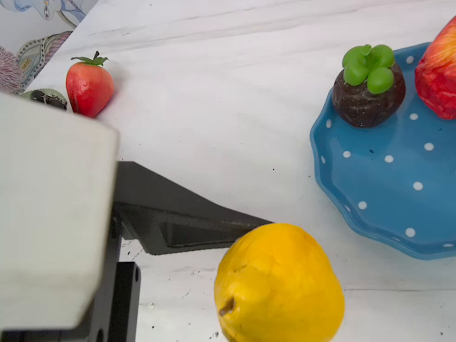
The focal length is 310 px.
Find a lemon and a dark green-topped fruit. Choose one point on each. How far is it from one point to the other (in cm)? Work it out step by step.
Lemon: pixel (280, 303), depth ≈ 10.7 cm
Dark green-topped fruit: pixel (368, 85), depth ≈ 25.2 cm
Difference across the image ≈ 14.8 cm
Depth difference = 25.2 - 10.7 = 14.5 cm
Straight-line distance = √(difference across the image² + depth difference²) = √(14.8² + 14.5²) = 20.7 cm
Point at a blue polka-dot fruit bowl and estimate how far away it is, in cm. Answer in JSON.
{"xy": [411, 183], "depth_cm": 26.7}
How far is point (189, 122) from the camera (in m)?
0.377
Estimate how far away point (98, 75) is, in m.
0.405
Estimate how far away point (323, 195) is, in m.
0.295
